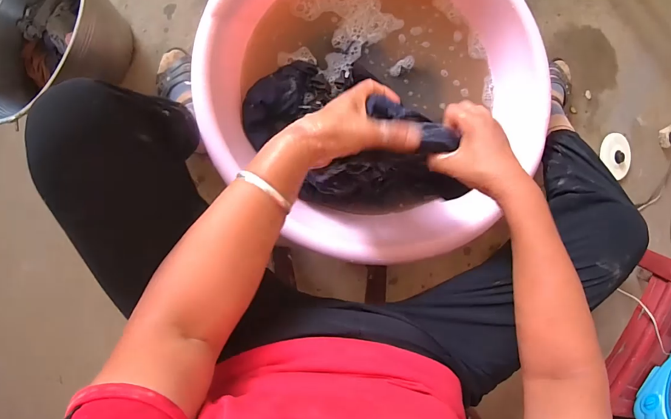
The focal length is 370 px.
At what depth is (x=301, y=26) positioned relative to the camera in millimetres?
613

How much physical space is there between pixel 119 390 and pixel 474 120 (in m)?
0.41

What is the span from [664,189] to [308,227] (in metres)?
1.14

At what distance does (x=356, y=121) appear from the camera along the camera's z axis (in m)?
0.36

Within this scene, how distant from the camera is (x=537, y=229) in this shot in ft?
1.11

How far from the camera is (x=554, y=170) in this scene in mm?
556

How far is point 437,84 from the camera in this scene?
65.3 cm

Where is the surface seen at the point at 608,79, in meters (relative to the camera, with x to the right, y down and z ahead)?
(0.751, -0.336, 0.769)

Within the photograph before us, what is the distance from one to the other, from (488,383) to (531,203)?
0.25m

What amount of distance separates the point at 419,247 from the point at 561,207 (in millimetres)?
228

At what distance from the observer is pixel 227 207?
1.037ft

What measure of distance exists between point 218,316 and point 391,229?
36.6 cm

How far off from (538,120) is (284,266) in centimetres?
53.6

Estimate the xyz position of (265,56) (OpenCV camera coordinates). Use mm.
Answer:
(-124, -270, 613)

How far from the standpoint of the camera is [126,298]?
1.059 ft

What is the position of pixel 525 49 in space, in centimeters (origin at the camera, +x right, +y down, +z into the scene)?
(33.3, -26.9, 54.1)

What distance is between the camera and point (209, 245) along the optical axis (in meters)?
0.30

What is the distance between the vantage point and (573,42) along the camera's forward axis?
74.2 cm
